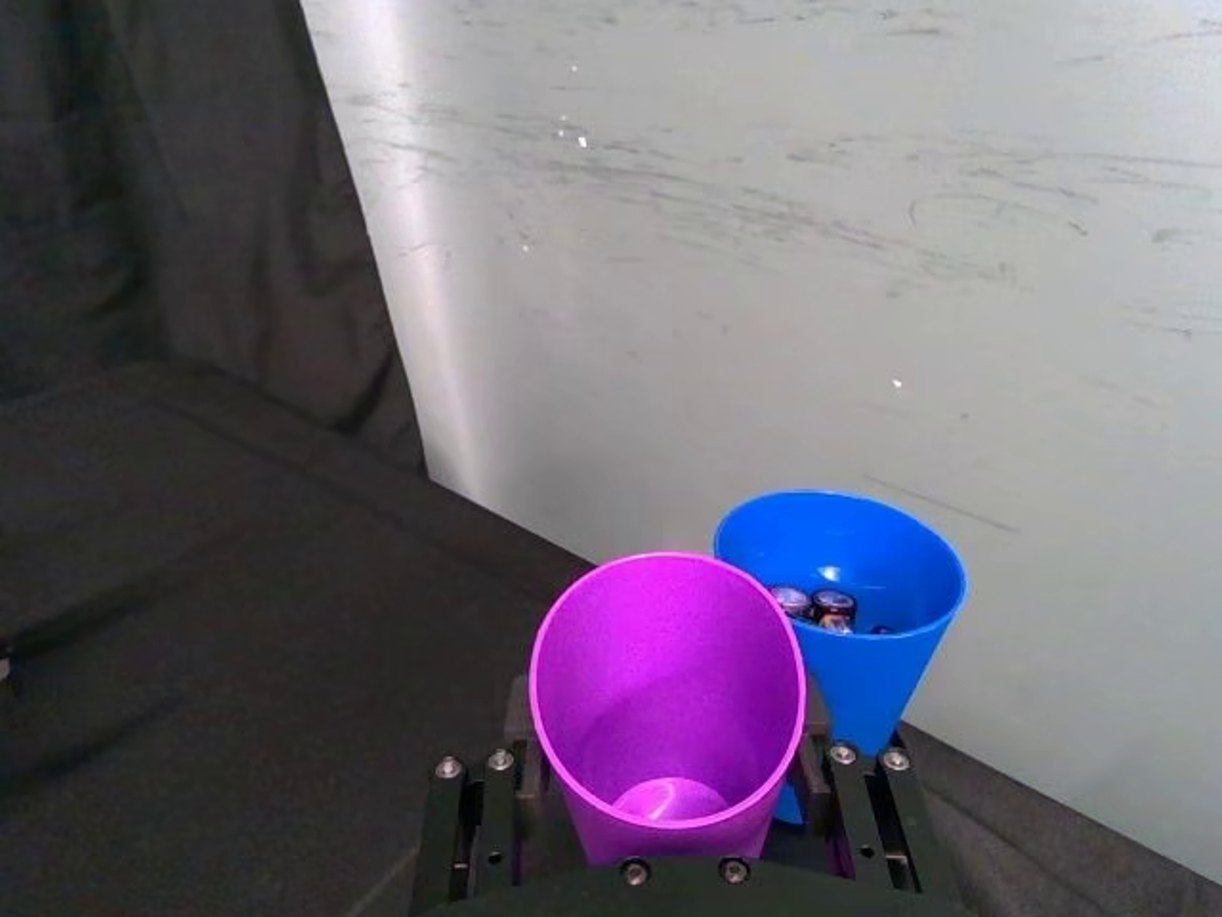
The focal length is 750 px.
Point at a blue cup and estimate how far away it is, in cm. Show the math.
Position in the image: (808, 539)
Opposite edges: (795, 492), (918, 681)
Apparent size = sqrt((918 - 795)^2 + (681 - 492)^2) = 225 px
Real size ≈ 6.3 cm
Depth = focal length * real size / apparent size = 750 * 6.3 / 225 = 21.0 cm
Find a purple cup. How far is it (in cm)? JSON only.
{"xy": [669, 682], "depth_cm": 17.5}
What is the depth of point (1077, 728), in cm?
60.6
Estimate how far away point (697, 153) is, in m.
0.606
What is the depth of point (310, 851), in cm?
31.1
